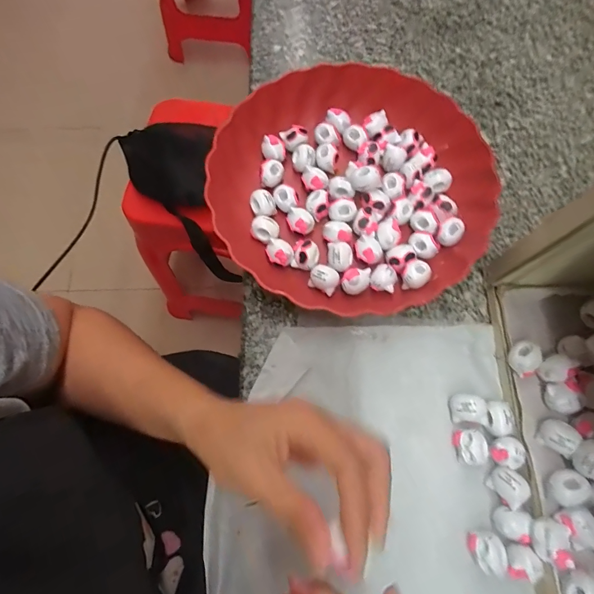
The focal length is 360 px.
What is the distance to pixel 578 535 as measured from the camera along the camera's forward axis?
0.799 feet

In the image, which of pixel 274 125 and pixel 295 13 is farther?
pixel 295 13

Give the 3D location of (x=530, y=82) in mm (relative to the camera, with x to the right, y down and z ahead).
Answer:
(260, -239, 405)

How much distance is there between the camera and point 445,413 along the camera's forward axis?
288 mm

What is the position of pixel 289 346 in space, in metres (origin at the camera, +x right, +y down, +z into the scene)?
(-0.006, 0.041, 0.302)

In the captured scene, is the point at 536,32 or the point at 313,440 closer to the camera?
the point at 313,440

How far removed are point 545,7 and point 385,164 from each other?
0.330 metres

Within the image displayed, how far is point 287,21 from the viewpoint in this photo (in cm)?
43.7

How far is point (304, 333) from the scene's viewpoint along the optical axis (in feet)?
1.008

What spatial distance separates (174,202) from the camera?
638 mm

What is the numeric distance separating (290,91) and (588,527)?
0.418 meters

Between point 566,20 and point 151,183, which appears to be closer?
point 566,20

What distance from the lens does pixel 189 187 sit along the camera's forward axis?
0.632m

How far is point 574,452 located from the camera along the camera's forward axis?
251 mm

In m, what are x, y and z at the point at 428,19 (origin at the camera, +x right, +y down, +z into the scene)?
(0.159, -0.334, 0.437)

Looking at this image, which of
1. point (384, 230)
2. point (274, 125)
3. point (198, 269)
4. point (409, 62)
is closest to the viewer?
point (384, 230)

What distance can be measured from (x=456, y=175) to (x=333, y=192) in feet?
0.388

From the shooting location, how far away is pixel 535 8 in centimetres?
44.4

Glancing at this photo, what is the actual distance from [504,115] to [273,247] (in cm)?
29.6

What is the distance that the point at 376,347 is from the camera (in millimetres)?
303

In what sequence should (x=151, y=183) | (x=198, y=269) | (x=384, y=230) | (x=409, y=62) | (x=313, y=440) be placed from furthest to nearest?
(x=198, y=269) → (x=151, y=183) → (x=409, y=62) → (x=384, y=230) → (x=313, y=440)

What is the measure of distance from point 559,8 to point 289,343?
0.530m

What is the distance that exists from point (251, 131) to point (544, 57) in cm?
35.5
